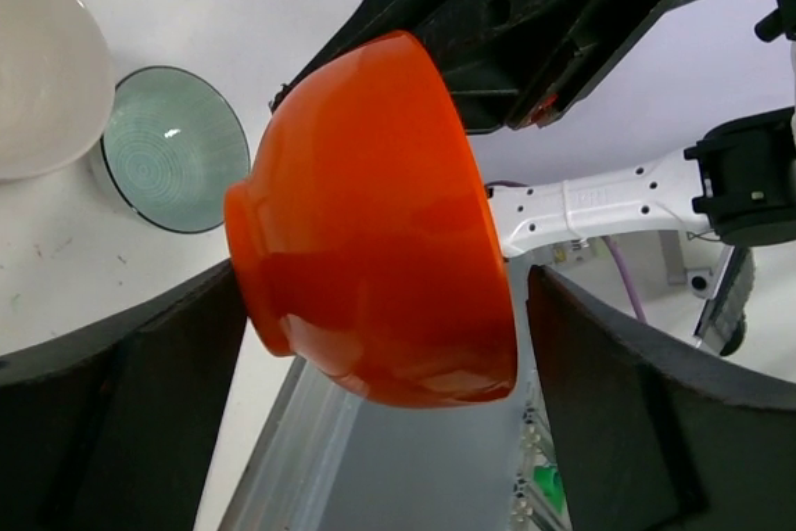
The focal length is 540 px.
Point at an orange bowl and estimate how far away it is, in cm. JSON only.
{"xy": [370, 233], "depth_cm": 11.5}
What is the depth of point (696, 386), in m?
0.07
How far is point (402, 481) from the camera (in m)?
0.60
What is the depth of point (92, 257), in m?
0.35
